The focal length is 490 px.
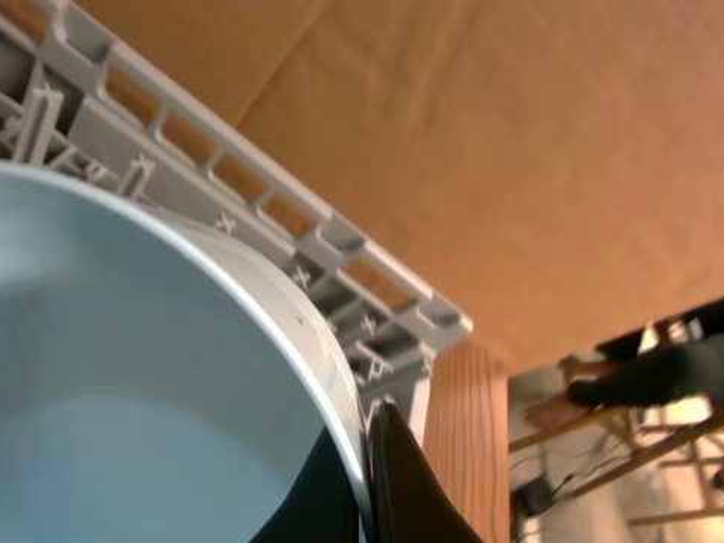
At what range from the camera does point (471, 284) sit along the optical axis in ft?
1.561

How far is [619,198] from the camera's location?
0.377 m

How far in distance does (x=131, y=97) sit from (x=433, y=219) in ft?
0.814

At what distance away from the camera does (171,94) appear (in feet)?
0.919

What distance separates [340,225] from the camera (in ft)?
1.080

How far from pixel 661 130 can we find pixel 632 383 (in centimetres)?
138.8

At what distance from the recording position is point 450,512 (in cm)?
6.1

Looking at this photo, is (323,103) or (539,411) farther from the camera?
(539,411)

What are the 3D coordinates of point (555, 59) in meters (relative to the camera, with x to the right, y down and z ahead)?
(0.124, -0.135, 0.312)

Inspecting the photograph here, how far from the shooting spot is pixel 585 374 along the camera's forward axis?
1.776 meters

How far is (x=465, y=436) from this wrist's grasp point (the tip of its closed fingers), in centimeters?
40.5

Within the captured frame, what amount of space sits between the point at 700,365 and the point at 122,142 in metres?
1.495

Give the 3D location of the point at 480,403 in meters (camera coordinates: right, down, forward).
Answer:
(0.121, 0.135, 0.505)

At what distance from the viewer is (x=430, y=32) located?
1.030ft

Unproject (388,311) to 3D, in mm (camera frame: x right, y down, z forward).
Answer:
(20, 30, 366)

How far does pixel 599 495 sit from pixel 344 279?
2345 mm

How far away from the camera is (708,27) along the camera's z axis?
0.284 m

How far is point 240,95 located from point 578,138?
0.823 feet

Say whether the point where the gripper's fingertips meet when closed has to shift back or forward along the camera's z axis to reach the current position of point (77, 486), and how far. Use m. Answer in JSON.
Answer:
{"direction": "forward", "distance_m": 0.042}

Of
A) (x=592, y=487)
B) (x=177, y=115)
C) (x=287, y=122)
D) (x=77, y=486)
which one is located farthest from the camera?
(x=592, y=487)

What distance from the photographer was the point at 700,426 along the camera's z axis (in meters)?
1.884

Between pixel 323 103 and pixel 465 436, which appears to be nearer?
pixel 323 103

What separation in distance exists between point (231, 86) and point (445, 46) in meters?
0.162

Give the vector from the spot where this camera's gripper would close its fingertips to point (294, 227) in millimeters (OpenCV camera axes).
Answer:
(-46, -66, 249)

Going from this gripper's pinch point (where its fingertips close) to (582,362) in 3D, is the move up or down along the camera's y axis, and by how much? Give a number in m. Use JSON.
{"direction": "down", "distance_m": 0.309}

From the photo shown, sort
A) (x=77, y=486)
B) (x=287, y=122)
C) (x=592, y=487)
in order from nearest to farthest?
(x=77, y=486), (x=287, y=122), (x=592, y=487)

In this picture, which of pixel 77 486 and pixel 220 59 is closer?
pixel 77 486
